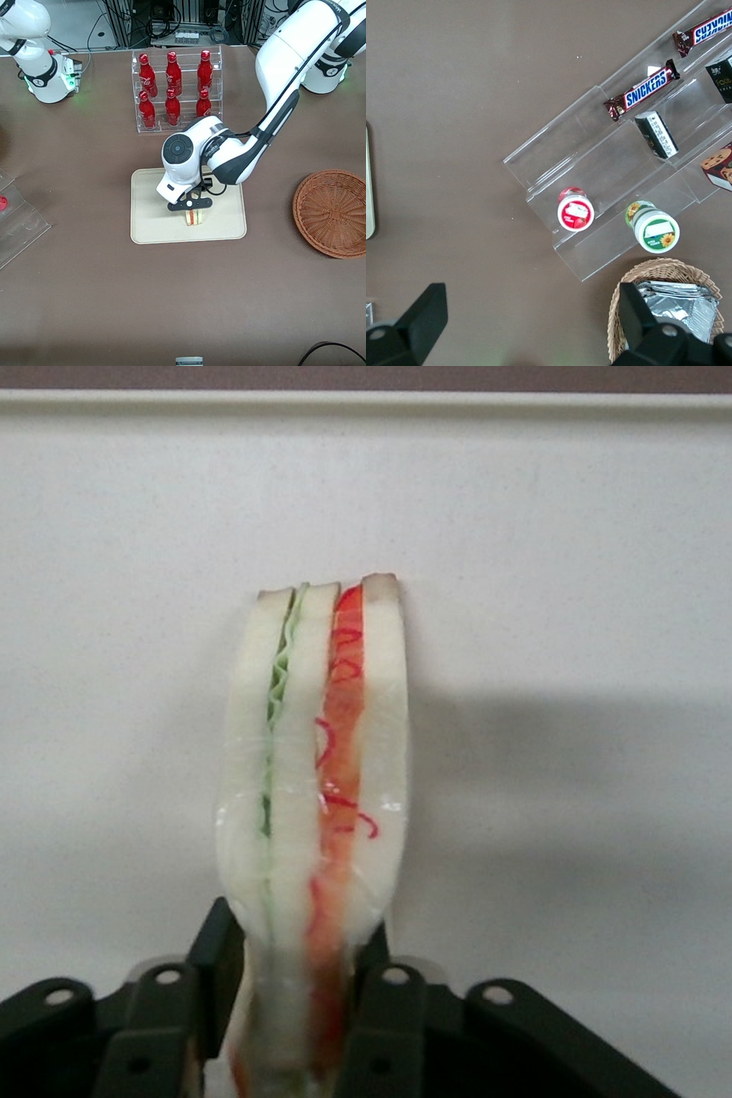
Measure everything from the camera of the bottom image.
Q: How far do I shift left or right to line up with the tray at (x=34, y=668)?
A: 9.9 centimeters to the left
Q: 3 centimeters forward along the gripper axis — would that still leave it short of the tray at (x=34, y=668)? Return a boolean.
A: true
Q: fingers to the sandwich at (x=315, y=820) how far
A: 4.4 centimeters
